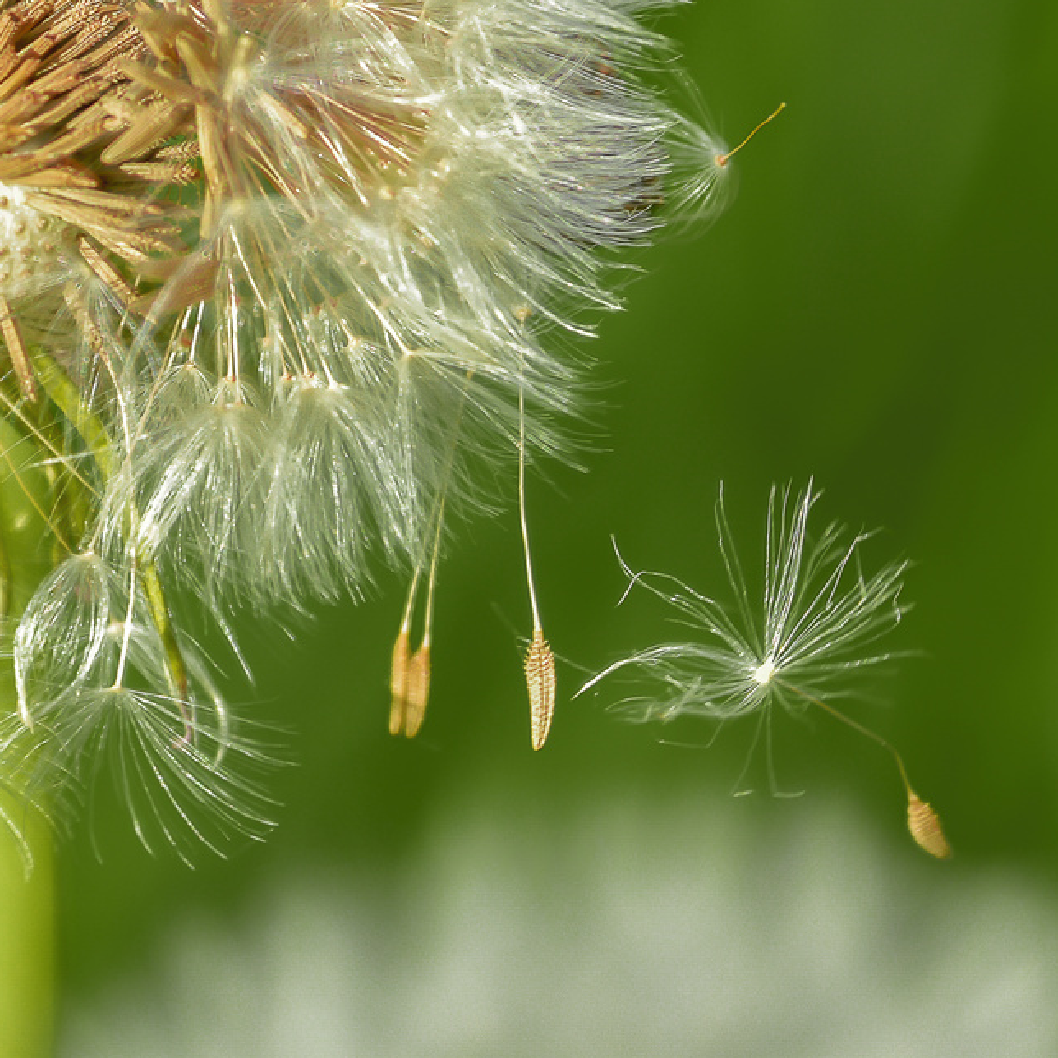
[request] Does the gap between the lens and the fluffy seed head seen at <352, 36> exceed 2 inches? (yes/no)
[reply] yes
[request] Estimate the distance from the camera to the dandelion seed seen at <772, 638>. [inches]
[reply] 3.7
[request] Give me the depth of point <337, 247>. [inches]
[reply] 3.1
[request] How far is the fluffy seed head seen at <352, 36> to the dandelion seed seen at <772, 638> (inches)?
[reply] 1.2
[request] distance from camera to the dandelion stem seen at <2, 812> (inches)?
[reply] 3.1
